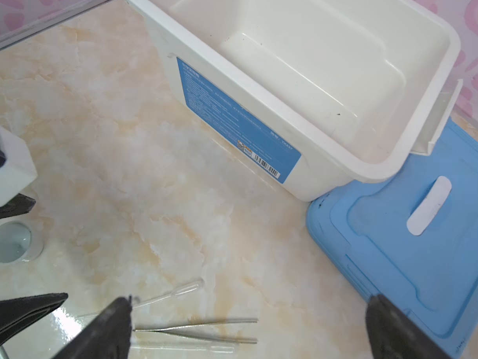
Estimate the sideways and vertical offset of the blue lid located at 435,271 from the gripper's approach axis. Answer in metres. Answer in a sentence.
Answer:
To center the blue lid located at 435,271 on the tool axis, the gripper moves 0.254 m right and 0.196 m down.
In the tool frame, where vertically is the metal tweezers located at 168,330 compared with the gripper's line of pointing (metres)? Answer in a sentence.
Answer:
In end-effector coordinates, the vertical delta from the gripper's pointing axis to the metal tweezers located at 168,330 is 0.211 m down.
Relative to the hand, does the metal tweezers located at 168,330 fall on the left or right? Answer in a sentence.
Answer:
From the hand's current position, the metal tweezers located at 168,330 are to the left.
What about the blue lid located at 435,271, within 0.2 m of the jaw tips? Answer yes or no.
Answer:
No
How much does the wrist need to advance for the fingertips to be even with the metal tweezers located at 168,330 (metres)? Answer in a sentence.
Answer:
Only counting the approach direction, the metal tweezers located at 168,330 are forward of the fingertip plane by 0.127 m.
